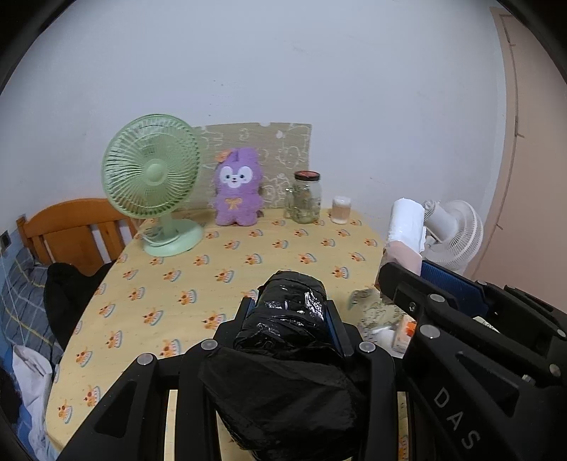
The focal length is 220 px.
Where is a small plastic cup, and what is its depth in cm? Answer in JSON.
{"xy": [341, 210], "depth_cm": 61.7}
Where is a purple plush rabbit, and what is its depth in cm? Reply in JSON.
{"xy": [236, 188], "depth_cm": 56.0}
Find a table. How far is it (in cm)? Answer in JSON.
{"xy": [230, 277], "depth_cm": 42.1}
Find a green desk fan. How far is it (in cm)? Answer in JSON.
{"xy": [151, 177], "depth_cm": 33.5}
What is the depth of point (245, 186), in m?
0.56
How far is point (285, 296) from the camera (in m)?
0.10
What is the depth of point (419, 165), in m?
0.68
